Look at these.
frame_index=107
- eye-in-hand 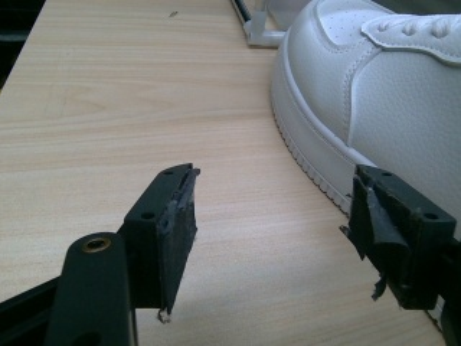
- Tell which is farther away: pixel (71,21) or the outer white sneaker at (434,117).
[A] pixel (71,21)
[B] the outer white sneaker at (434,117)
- A
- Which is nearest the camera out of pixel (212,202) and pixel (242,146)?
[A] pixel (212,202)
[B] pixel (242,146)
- A
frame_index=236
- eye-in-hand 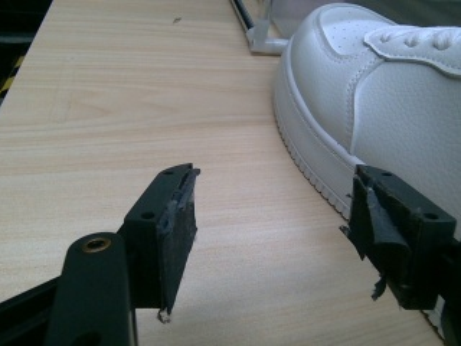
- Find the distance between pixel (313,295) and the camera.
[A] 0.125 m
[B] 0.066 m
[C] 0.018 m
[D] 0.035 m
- A
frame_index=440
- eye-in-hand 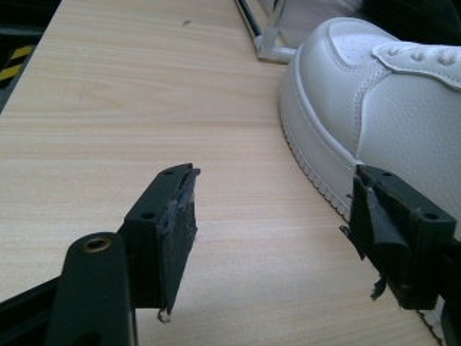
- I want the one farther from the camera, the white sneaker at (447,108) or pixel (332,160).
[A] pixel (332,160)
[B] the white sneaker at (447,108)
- A
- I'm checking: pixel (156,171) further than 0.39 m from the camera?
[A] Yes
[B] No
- B
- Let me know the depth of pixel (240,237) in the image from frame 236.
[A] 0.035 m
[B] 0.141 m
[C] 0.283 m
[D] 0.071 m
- B
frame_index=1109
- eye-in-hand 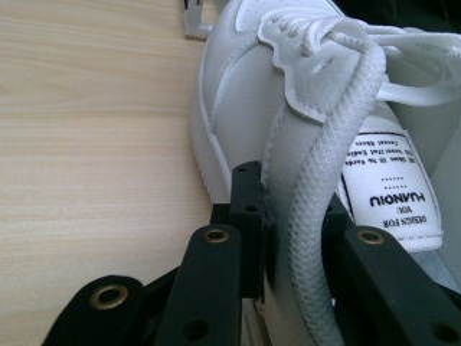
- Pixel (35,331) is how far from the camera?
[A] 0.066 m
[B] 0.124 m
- B
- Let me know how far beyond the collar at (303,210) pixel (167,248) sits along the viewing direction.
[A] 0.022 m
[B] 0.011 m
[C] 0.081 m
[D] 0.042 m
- C
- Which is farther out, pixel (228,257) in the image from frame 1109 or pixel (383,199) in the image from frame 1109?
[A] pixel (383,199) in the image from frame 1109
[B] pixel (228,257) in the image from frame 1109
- A
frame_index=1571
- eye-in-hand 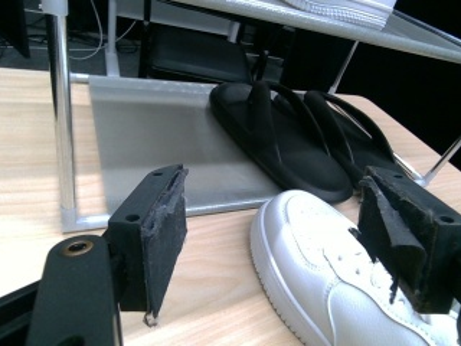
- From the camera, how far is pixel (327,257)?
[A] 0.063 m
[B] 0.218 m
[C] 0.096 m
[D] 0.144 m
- B
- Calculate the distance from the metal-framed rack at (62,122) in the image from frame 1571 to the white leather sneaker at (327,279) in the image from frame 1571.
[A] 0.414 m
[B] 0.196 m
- B
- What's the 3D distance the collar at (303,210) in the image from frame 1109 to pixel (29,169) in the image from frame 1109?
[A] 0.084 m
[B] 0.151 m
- B
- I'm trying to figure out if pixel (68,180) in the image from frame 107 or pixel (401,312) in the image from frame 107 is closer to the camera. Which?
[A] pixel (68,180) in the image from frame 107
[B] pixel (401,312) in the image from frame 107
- B
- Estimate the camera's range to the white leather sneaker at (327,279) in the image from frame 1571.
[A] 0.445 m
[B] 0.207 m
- B
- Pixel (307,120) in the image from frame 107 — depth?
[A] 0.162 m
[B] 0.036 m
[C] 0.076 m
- A
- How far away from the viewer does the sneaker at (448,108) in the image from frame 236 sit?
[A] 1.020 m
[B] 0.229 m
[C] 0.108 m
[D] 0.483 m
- C
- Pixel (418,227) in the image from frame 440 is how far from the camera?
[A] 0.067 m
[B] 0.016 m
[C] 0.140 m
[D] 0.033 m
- A
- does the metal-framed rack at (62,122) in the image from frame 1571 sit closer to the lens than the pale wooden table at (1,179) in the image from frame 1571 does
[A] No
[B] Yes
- B
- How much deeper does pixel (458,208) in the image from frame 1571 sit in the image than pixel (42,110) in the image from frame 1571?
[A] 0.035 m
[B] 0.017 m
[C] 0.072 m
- C
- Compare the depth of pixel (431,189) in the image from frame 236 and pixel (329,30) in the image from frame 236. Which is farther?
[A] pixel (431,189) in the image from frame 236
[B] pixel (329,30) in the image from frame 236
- B
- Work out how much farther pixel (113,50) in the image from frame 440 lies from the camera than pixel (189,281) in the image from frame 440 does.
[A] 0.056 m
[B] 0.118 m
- B
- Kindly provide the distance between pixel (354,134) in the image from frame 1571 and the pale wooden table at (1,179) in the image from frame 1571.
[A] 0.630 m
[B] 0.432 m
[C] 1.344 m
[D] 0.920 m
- B
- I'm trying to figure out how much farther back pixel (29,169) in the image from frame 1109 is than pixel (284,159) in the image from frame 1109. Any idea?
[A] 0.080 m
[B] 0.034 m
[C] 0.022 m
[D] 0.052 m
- A
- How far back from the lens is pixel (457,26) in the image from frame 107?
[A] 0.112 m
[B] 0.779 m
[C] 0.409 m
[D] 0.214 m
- A
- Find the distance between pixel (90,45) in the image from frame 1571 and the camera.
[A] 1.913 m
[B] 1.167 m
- A
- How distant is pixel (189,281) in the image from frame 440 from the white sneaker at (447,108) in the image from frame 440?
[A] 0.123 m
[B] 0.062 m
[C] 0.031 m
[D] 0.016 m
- A
